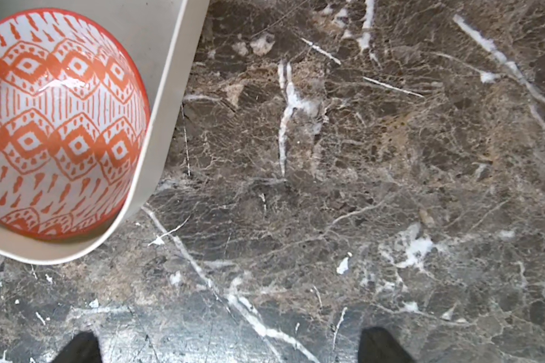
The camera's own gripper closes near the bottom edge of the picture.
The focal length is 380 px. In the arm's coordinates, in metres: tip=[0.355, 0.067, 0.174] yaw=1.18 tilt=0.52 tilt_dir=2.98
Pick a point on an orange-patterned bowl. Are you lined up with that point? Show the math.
Orange-patterned bowl: at (45, 155)
Where the gripper would land: (257, 224)
Error right in the image ≈ -0.129 m
Error up in the image ≈ 0.043 m
Image right, in the arm's axes = (cos(yaw), sin(yaw)) = (cos(1.18), sin(1.18)) = (0.381, 0.925)
Image up, in the arm's axes = (-sin(yaw), cos(yaw)) = (-0.925, 0.381)
Move = error right × image right + error up × image up = -0.129 × (0.381, 0.925) + 0.043 × (-0.925, 0.381) = (-0.089, -0.103) m
Target = tip + move = (0.355, 0.067) + (-0.089, -0.103) = (0.266, -0.036) m
Distance to move = √((-0.089)² + (-0.103)²) = 0.136 m
Lined up (within 0.02 m)? 0.136 ≥ 0.02, so no
